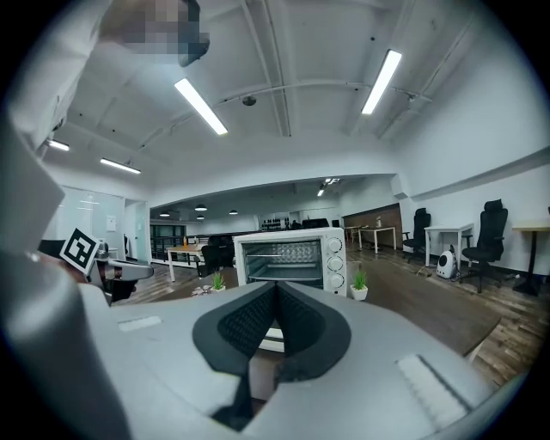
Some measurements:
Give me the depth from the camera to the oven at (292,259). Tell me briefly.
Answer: Looks like 69 cm.
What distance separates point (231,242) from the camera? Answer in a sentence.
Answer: It's roughly 163 cm from the lens.
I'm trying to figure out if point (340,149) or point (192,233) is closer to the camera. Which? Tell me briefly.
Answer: Going with point (340,149).
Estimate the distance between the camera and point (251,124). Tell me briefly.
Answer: About 241 cm.
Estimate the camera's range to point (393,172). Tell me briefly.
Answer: Maybe 218 cm.
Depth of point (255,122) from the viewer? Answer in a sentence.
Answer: Its depth is about 237 cm.
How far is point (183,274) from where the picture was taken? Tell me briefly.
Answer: Around 261 cm.
